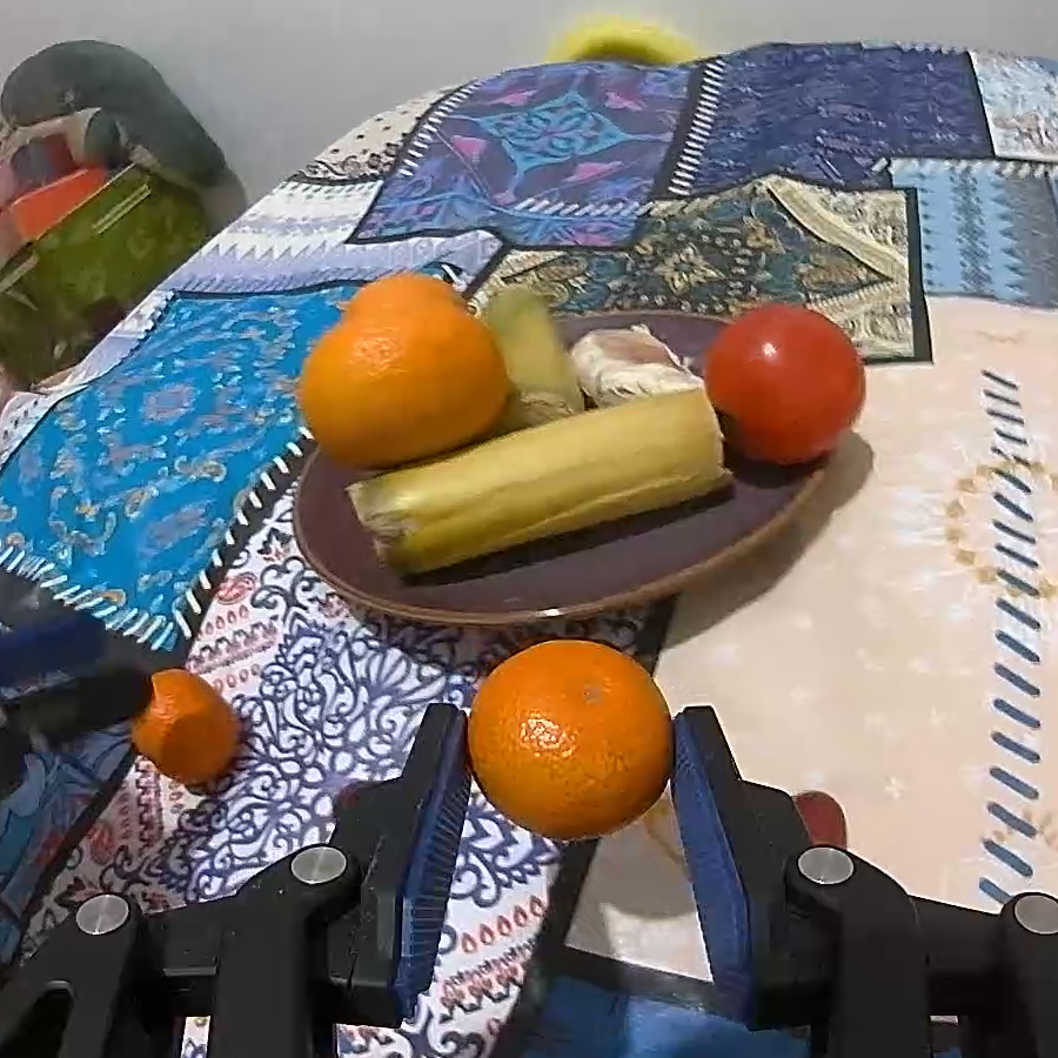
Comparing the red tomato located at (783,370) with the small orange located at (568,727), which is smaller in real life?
The small orange.
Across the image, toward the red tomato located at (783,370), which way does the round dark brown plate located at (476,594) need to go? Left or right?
Right.
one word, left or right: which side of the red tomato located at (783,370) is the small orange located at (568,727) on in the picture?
Left.
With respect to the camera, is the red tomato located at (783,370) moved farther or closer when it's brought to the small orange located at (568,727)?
Closer.
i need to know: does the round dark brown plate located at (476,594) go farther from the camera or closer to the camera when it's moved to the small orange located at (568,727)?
Closer.
